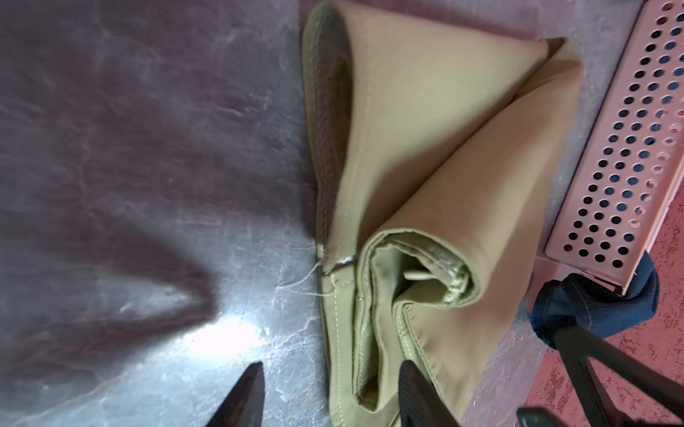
**Question:** i need the depth for the spot at (46, 22)
(Unit: centimeters)
**Answer:** 5.9

**Question:** Which object lies further away from the lens, the spot at (552, 48) or the spot at (563, 255)?
**Answer:** spot at (563, 255)

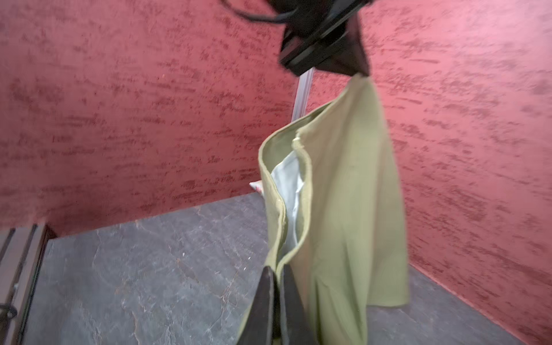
**Question:** i need the depth for the spot at (64, 37)
(Unit: centimeters)
**Answer:** 34.9

**Question:** Which object lies further away from the lens, the spot at (304, 13) or the spot at (105, 19)?
**Answer:** spot at (105, 19)

